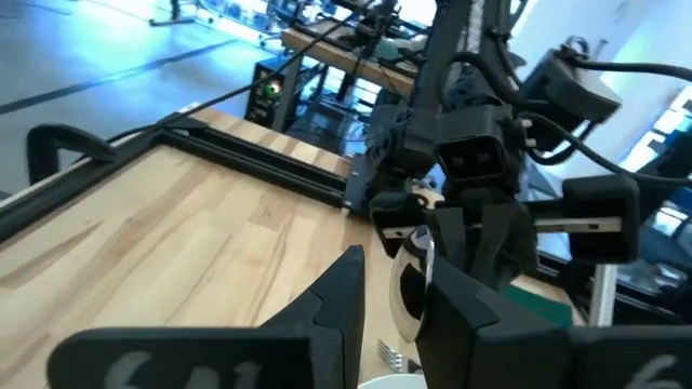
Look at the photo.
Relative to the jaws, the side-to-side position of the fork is 4.5 centimeters to the right.
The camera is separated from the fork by 36.8 centimeters.
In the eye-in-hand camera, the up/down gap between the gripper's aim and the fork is 23.7 centimeters down.
